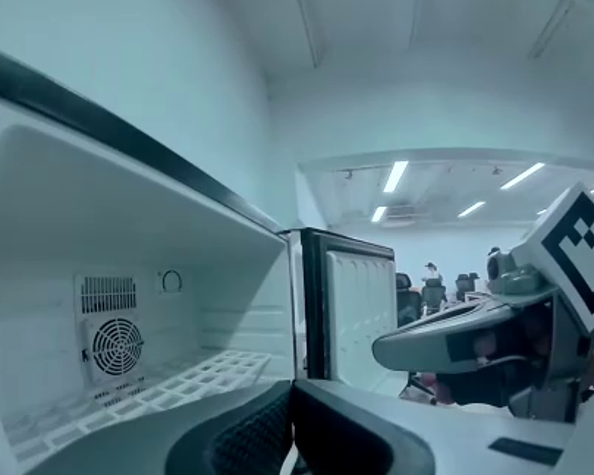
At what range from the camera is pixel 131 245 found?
0.223 metres

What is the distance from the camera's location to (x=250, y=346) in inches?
14.40

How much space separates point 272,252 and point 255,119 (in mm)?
1574

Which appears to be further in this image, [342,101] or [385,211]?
[385,211]

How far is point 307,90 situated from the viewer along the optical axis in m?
2.003

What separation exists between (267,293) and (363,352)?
0.931ft

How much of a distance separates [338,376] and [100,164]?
0.431 metres

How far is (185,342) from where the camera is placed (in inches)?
14.39

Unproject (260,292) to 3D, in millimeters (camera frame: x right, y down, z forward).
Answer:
(-65, 97, 381)

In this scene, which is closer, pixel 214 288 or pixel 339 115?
pixel 214 288

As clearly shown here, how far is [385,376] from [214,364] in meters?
0.489

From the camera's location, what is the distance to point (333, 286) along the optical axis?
1.285 ft

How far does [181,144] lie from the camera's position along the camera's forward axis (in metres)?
0.762

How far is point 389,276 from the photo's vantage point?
0.635 meters

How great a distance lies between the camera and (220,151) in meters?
1.066

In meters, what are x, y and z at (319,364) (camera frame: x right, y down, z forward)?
(0.041, 0.218, 0.342)

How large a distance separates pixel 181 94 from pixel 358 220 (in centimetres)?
450.5

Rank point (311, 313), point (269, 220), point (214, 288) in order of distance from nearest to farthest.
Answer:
point (269, 220) → point (311, 313) → point (214, 288)

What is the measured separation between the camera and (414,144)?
1.682 meters

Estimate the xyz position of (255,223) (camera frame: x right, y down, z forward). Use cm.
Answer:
(-5.1, -1.8, 27.5)

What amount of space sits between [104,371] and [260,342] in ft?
0.833

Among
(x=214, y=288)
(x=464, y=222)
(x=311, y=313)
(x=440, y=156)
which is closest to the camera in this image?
(x=311, y=313)

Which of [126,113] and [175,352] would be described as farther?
[126,113]
